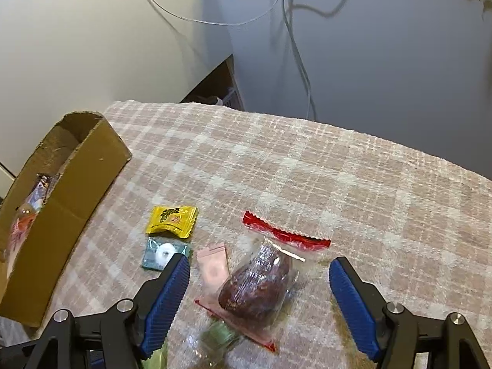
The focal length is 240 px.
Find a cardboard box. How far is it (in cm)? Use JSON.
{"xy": [85, 140], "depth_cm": 18.4}
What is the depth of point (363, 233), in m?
0.151
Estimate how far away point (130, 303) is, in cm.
7.0
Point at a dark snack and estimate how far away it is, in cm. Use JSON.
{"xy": [251, 294], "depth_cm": 11.8}
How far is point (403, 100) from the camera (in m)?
0.480
